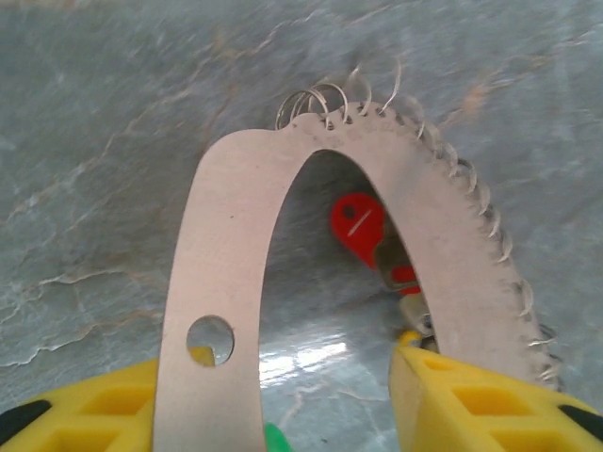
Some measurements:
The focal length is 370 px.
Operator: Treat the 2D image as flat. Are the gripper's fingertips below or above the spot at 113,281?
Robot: Below
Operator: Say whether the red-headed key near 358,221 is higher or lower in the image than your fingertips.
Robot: Higher
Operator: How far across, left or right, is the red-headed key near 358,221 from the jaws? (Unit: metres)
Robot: Right by 0.022 metres
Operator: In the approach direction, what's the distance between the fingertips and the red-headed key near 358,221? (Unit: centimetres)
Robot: 6.3 centimetres
